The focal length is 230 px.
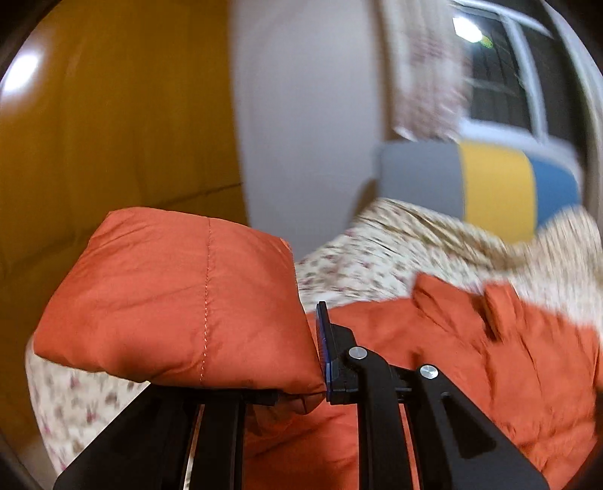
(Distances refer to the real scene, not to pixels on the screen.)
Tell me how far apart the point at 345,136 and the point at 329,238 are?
2.112ft

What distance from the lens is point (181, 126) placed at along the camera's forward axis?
1026mm

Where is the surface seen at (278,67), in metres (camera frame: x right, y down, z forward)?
(-0.152, -1.201, 1.159)

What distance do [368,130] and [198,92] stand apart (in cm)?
104.2

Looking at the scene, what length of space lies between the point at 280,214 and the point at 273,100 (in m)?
0.786

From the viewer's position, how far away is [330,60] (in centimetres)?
102.2

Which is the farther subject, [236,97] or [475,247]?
[236,97]

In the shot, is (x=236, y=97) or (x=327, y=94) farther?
(x=236, y=97)

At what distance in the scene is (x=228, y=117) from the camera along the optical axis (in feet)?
4.438

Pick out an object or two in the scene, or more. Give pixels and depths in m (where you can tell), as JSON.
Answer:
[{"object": "curtained window", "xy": [498, 68]}, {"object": "yellow-brown wardrobe", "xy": [113, 132]}, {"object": "jacket", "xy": [471, 358], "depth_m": 0.207}]

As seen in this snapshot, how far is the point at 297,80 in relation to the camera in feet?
3.792

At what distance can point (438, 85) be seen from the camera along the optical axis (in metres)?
0.733

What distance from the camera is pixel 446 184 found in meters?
0.791

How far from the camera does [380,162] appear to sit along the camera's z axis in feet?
2.997

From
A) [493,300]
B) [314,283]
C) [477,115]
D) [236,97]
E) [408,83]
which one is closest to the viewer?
[493,300]

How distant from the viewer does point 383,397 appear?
6.0 cm

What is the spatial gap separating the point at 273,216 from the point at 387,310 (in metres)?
1.379

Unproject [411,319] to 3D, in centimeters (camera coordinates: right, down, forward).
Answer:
(15.3, 9.3, 28.9)
